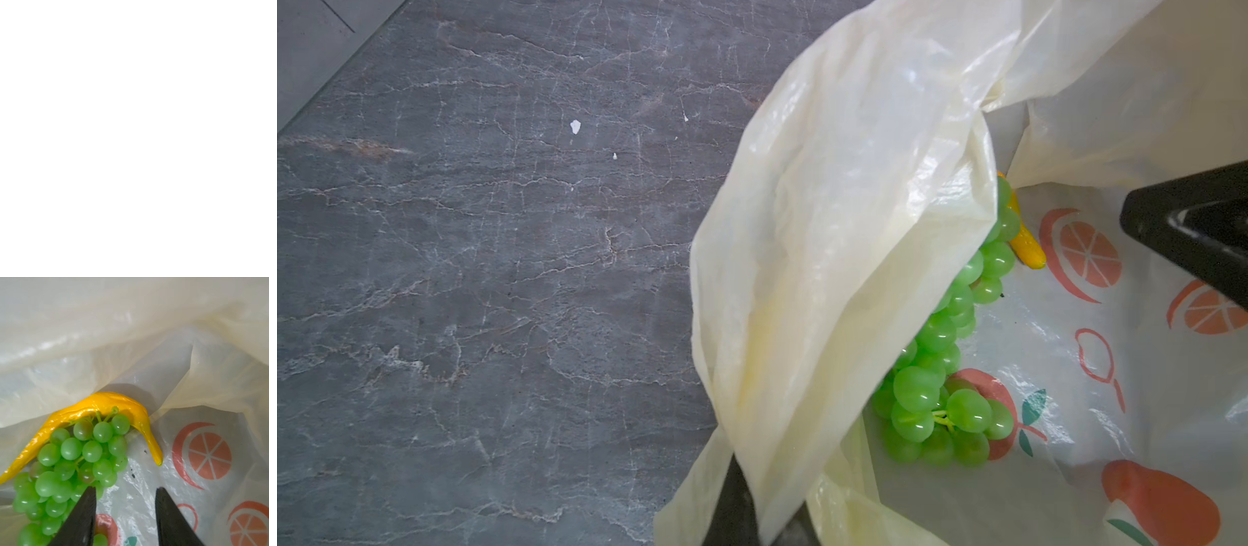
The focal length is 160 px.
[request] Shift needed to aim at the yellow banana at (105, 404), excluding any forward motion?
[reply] Relative to where the gripper currently aims, the yellow banana at (105, 404) lies 1.8cm to the left and 1.5cm up.
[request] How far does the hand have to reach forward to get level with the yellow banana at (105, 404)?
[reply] Looking down the gripper's axis, the fingertips are behind the yellow banana at (105, 404) by 7.6cm.
